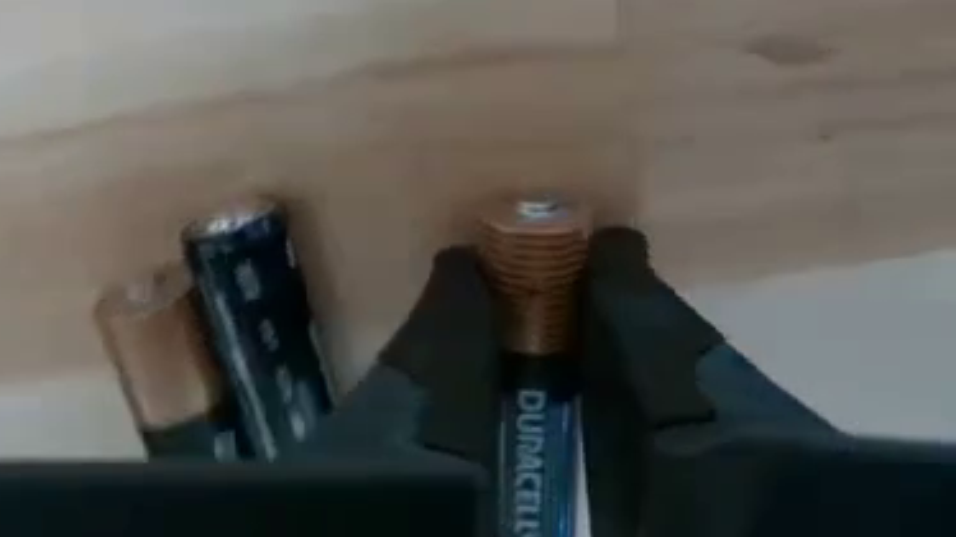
If the copper-topped battery @ (538, 226) and the dark battery @ (236, 239) swapped places, on which side of the dark battery @ (236, 239) would the copper-topped battery @ (538, 226) then be in the image, right or left?
Left.
Which way should I push the dark battery @ (236, 239) to get it farther from the copper-topped battery @ (538, 226): right or left, from the camera's view?
Left.
